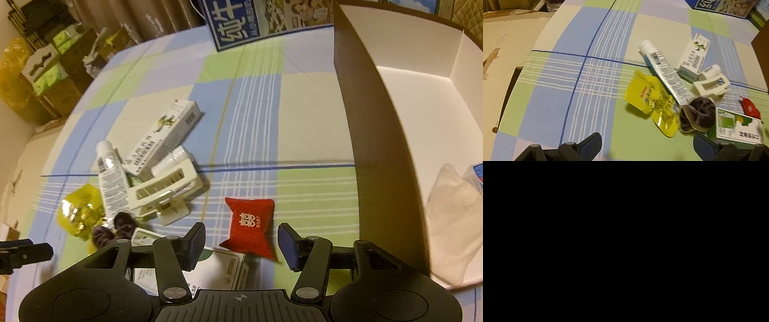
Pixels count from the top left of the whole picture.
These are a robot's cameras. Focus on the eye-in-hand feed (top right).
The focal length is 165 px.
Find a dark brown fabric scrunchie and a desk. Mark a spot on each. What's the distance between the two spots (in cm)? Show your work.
Dark brown fabric scrunchie: pixel (698, 118), depth ≈ 23.0 cm
Desk: pixel (568, 91), depth ≈ 24.5 cm
Offset in the image plane ≈ 20.5 cm
Depth offset = 24.5 - 23.0 = 1.5 cm
Distance = sqrt(offset in the image plane^2 + depth offset^2) = sqrt(20.5^2 + 1.5^2) = 20.6 cm
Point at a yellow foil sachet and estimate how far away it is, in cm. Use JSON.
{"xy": [652, 102], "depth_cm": 24.5}
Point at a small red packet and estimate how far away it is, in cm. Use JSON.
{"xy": [750, 108], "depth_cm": 28.6}
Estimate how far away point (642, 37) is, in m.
0.34
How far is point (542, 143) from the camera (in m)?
0.19
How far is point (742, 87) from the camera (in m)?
0.34
